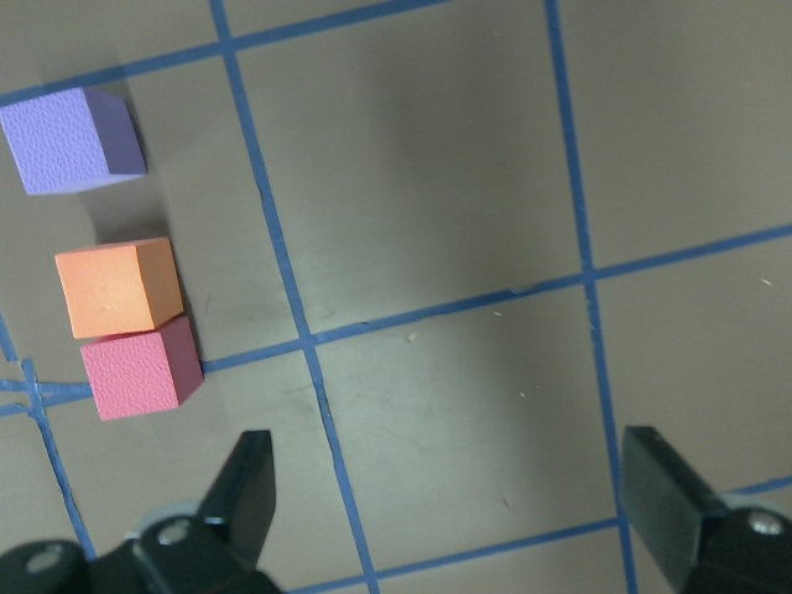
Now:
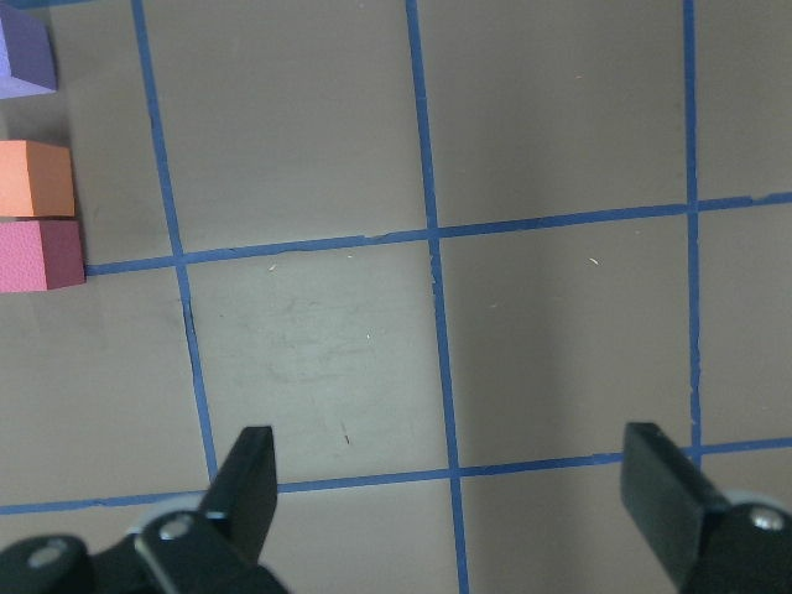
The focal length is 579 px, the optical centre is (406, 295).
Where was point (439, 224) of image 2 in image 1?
[596, 266]
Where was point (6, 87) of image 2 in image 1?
[93, 181]
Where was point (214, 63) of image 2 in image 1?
[325, 119]
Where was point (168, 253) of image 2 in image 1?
[294, 336]
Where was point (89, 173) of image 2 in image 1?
[194, 261]
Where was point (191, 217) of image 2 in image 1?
[315, 294]
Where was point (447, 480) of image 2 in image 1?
[616, 528]
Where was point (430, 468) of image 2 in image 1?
[596, 519]
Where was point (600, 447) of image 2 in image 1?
[774, 475]
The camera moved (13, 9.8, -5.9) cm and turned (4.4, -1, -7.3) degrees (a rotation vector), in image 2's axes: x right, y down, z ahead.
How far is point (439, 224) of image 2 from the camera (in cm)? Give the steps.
In image 1: (596, 266)
Lens distortion: small
Corrected for the turn = (596, 266) rotated by (-4.4, 1, 7.3) degrees = (607, 336)
Shift in x = 607 - 439 = 168 px
Pixels from centre = 607 - 406 = 201 px
Depth = (focal length * move right - pixels from centre * move ahead) / shift = (579 * 13 - 201 * (-5.9)) / 168 = (7527 - (-1185.9)) / 168 = 8712.9 / 168 = 51.9 cm
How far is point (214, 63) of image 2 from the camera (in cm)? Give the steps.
In image 1: (325, 119)
Lens distortion: small
Corrected for the turn = (325, 119) rotated by (-4.4, 1, 7.3) degrees = (357, 159)
Shift in x = 357 - 214 = 143 px
Pixels from centre = 357 - 406 = -49 px
Depth = (focal length * move right - pixels from centre * move ahead) / shift = (579 * 13 - (-49) * (-5.9)) / 143 = (7527 - 289.1) / 143 = 7237.9 / 143 = 50.6 cm
